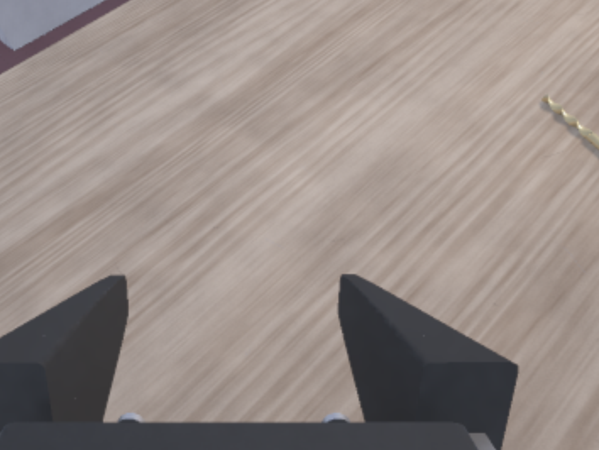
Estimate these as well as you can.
> depth of the spot at pixel 450,10
39.1 centimetres
> depth of the spot at pixel 183,41
41.4 centimetres
> depth of the spot at pixel 417,278
24.6 centimetres
> depth of the spot at pixel 522,271
24.4 centimetres
> depth of the spot at pixel 293,132
32.2 centimetres
